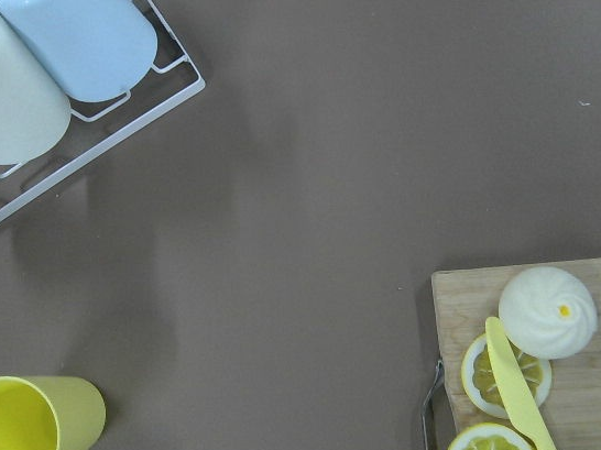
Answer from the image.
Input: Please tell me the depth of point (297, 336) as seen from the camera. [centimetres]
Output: 38.4
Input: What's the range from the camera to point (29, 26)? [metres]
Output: 0.286
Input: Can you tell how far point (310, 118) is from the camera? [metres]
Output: 0.412
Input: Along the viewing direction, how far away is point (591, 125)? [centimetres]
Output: 38.9
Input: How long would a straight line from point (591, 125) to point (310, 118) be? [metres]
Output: 0.214
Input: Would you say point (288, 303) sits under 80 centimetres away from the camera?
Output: Yes.
